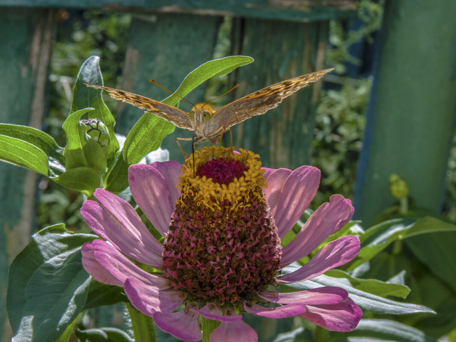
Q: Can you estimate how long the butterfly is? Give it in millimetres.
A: around 61 millimetres
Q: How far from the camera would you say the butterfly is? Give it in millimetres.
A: around 177 millimetres
